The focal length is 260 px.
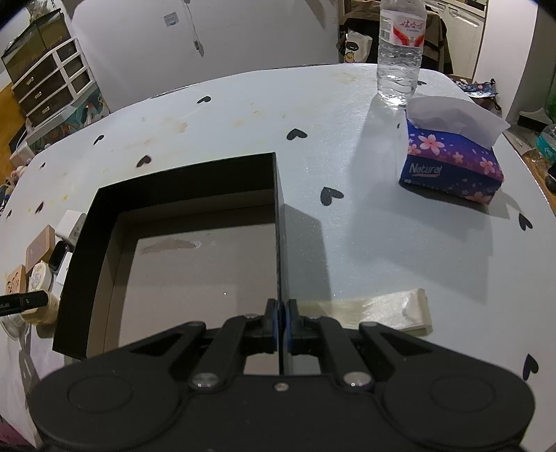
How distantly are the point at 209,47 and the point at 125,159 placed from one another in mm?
802

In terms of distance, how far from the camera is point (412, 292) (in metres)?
0.20

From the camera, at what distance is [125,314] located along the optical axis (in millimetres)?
216

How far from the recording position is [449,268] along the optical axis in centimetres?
20.3

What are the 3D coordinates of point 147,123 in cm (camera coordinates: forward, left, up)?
(40.1, 25.4, 22.0)

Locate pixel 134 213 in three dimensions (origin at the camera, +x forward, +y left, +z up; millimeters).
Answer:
(255, 167, 31)

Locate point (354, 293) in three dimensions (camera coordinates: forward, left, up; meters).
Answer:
(0.206, -0.059, -0.043)

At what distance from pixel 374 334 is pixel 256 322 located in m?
0.04

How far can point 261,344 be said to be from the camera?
0.291ft

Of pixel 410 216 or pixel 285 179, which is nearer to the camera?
pixel 410 216

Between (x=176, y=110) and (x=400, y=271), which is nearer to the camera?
(x=400, y=271)

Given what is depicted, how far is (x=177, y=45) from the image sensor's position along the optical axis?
0.77 meters

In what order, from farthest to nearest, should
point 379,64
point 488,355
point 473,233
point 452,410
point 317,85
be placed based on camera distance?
point 317,85 → point 379,64 → point 473,233 → point 488,355 → point 452,410

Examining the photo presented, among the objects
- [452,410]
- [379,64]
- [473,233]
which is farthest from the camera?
[379,64]

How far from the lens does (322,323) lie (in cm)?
8.9

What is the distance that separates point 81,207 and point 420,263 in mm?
457

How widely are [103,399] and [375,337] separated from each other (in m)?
0.08

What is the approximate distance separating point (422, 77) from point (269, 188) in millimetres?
442

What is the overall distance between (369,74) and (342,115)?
17.3cm

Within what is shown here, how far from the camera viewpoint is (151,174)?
0.22m

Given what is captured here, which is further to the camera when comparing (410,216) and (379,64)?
(379,64)

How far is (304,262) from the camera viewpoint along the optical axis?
0.23 m

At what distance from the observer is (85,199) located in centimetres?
32.2
